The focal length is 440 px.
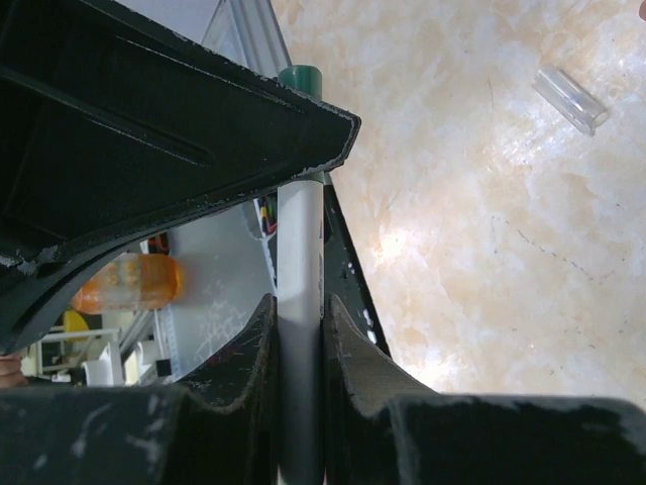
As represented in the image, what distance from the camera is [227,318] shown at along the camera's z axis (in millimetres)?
572

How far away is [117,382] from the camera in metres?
0.916

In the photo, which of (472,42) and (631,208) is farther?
(472,42)

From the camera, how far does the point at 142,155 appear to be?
10.2cm

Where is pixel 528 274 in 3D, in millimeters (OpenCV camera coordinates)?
(121, 19, 257)

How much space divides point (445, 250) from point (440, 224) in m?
0.018

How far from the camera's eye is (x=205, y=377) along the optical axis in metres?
0.080

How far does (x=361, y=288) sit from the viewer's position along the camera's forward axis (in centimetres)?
37.4

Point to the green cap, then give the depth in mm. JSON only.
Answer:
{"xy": [300, 78], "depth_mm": 129}

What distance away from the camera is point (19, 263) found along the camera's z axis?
0.096 metres

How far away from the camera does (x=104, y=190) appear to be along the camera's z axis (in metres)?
0.102

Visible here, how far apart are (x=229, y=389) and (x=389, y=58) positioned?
0.333 m

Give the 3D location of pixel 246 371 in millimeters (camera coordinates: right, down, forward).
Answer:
(-15, 25, 84)

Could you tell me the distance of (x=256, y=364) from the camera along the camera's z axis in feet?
0.286

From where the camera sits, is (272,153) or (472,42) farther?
(472,42)

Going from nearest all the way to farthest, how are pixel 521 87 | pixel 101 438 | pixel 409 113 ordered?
1. pixel 101 438
2. pixel 521 87
3. pixel 409 113

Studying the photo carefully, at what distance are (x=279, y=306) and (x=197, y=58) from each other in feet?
0.210
